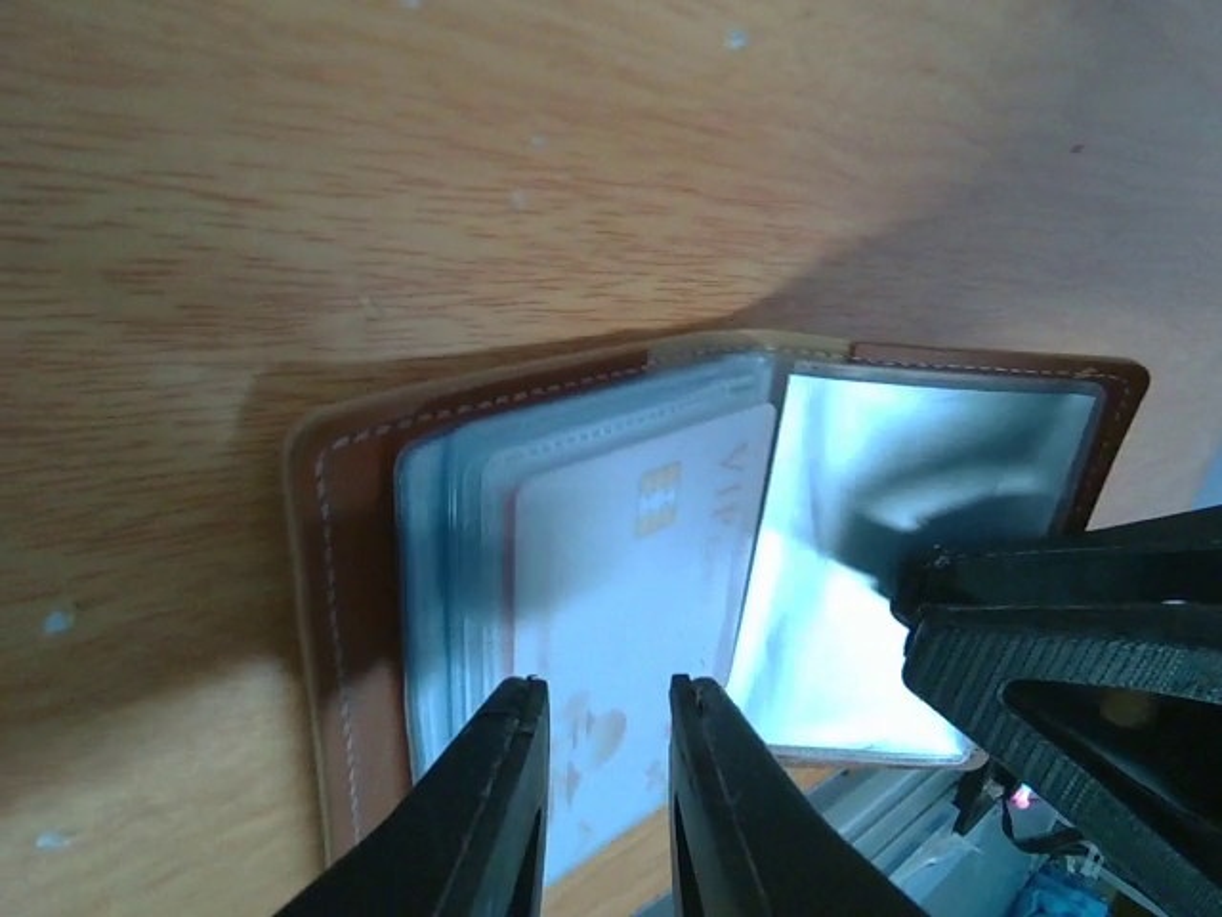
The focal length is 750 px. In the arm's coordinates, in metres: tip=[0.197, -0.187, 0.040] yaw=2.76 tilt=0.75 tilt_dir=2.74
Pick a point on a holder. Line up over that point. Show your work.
Holder: at (346, 612)
Where the gripper would land: (517, 640)
Error right in the picture ≈ -0.021 m
Error up in the picture ≈ 0.012 m
Picture right, in the arm's axes = (cos(yaw), sin(yaw)) = (cos(2.76), sin(2.76)) = (-0.928, 0.372)
Picture up, in the arm's axes = (-sin(yaw), cos(yaw)) = (-0.372, -0.928)
Move = error right × picture right + error up × picture up = -0.021 × (-0.928, 0.372) + 0.012 × (-0.372, -0.928) = (0.015, -0.019) m
New position = tip + move = (0.197, -0.187) + (0.015, -0.019) = (0.212, -0.206) m
Length of the move = √(0.015² + (-0.019)²) = 0.024 m
Lined up to begin with (within 0.02 m)? 0.024 ≥ 0.02, so no
